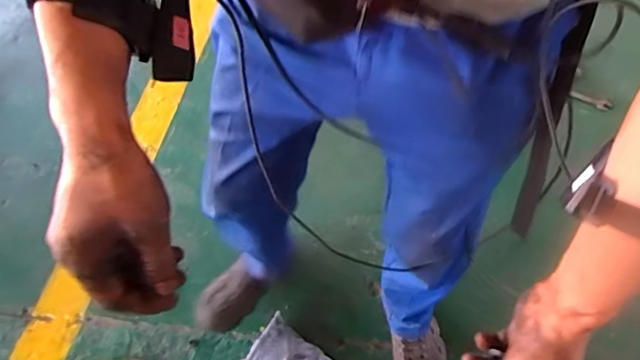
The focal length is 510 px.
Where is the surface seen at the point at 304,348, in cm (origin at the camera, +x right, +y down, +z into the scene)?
(-2.8, 34.9, 104.6)

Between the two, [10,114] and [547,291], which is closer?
[547,291]

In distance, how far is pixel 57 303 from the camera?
1.162 m

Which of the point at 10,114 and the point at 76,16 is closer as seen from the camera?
the point at 76,16

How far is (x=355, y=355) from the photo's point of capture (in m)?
1.087

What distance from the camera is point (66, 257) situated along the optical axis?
13.51 inches

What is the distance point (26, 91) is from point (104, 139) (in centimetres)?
127.7

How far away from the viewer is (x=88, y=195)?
1.111 ft

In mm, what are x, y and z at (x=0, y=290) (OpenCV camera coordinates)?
(-706, 250, 1225)

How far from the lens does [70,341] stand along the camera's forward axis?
1.140 meters

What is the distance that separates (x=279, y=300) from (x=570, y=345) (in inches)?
33.38

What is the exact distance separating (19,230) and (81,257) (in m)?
1.097

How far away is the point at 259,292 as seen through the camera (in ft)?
3.617

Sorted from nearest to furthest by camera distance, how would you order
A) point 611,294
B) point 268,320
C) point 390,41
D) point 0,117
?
point 611,294 → point 390,41 → point 268,320 → point 0,117

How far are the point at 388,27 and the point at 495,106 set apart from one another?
0.140 m

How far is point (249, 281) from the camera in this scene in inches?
41.66

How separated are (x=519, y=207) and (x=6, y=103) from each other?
1.329 m

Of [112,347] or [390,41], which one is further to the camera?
[112,347]

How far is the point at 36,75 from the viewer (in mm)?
1526

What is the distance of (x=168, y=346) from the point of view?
3.684ft

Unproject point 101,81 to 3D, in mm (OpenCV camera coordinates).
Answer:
(-139, -63, 347)

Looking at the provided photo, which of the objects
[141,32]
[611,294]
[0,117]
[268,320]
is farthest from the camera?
[0,117]

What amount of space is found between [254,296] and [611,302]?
0.846 metres
